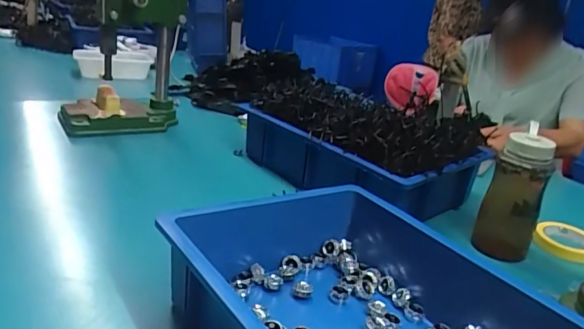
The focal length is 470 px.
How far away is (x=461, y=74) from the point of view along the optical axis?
131.1 cm

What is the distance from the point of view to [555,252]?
891mm

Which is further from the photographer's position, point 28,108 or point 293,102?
point 28,108

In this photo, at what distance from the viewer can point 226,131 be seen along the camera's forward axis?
134.6 centimetres

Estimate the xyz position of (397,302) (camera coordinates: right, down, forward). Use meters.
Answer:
(0.139, 0.181, 0.624)

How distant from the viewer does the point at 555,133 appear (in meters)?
1.556

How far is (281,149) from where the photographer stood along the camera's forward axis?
3.402ft

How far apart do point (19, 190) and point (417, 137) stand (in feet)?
4.965

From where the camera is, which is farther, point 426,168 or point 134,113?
point 134,113

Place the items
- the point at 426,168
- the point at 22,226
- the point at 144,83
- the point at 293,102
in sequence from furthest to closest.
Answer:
the point at 144,83, the point at 22,226, the point at 293,102, the point at 426,168

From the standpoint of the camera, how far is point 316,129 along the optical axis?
942 millimetres

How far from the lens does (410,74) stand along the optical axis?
269.8 centimetres

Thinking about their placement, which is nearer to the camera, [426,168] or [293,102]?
[426,168]

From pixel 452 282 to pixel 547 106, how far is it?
1.276 meters

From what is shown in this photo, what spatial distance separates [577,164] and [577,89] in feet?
0.863

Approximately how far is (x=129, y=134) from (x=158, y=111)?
118mm

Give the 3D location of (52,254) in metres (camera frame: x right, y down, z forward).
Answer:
(-0.899, 0.337, 1.778)

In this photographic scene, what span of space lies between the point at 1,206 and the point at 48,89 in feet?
3.421

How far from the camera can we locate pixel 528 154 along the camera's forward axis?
796 mm

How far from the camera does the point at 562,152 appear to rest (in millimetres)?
1570

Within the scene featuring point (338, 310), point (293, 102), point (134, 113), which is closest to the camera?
point (338, 310)

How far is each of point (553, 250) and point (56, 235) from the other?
1644 millimetres

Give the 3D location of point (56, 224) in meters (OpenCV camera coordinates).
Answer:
(-0.883, 0.225, 1.776)
